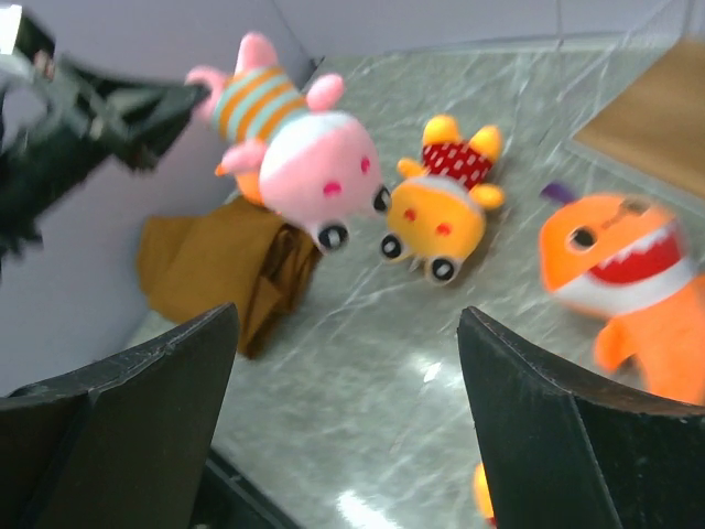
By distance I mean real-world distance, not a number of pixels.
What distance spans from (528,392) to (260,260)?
0.517 metres

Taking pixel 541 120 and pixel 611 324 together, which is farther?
pixel 541 120

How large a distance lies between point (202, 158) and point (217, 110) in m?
0.445

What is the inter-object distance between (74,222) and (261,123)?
17.80 inches

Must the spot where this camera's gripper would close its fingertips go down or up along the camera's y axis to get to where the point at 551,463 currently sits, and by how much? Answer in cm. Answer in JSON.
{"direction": "down", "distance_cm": 1.7}

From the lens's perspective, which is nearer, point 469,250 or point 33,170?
point 33,170

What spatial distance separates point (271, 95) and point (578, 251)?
0.296m

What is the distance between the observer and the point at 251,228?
2.019 feet

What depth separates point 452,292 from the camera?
507 millimetres

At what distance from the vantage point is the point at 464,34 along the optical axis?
2.319ft

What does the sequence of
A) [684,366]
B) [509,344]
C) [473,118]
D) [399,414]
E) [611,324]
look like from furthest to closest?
[473,118]
[399,414]
[611,324]
[684,366]
[509,344]

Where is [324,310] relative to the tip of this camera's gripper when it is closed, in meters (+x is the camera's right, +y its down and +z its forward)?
(-0.043, 0.045, 0.427)

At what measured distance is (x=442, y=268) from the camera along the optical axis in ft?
1.588

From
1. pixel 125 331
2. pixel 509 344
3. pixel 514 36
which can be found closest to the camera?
pixel 509 344

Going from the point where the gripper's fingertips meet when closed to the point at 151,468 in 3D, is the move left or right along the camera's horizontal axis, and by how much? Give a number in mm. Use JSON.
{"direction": "left", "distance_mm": 38}

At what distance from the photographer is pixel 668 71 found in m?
0.508

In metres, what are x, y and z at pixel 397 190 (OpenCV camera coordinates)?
(0.043, -0.085, 0.511)

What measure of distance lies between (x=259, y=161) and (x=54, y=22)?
1.469ft

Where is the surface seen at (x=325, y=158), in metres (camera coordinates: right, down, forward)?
(-0.028, -0.083, 0.347)

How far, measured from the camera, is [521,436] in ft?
0.293

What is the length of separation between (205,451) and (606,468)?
0.331ft

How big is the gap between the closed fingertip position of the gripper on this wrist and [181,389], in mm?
61

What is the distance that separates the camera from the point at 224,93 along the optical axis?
37.2 centimetres

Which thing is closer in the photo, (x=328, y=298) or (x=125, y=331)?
(x=328, y=298)

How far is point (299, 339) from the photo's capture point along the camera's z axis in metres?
0.571

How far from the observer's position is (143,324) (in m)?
0.734

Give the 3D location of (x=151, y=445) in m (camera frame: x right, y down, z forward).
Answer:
(-0.044, 0.038, 0.089)
